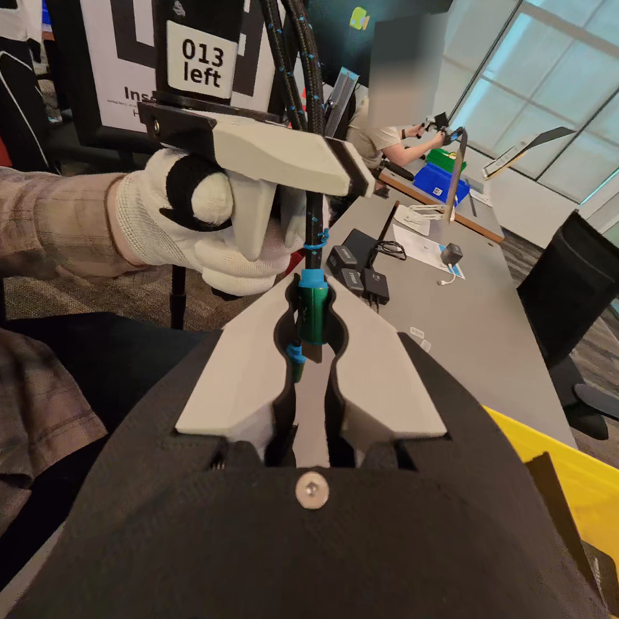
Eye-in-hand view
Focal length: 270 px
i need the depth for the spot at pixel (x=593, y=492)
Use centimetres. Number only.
39.0
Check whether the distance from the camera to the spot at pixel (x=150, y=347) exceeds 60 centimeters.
No
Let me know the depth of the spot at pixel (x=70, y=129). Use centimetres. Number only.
116.4
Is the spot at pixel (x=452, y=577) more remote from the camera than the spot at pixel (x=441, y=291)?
No
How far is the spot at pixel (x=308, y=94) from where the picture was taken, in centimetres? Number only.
10.0
